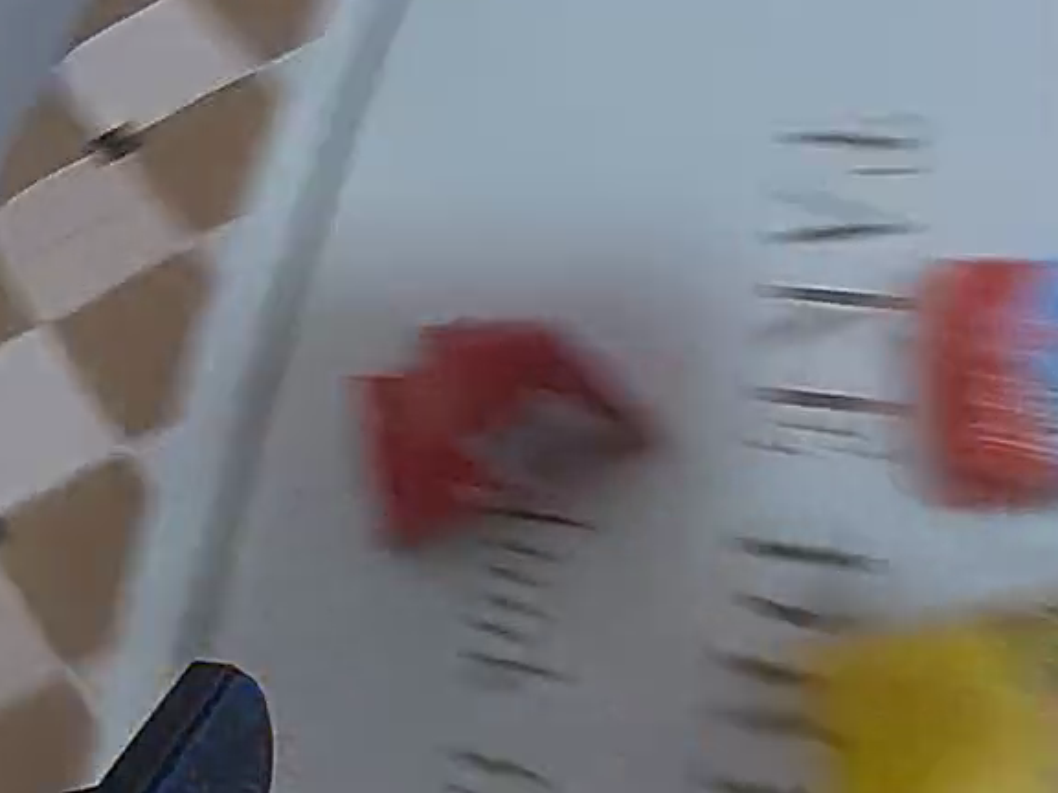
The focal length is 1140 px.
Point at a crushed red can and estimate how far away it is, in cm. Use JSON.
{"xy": [495, 412], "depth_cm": 27.6}
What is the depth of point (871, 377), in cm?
27.8
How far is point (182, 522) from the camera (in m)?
0.274
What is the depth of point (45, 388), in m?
0.293
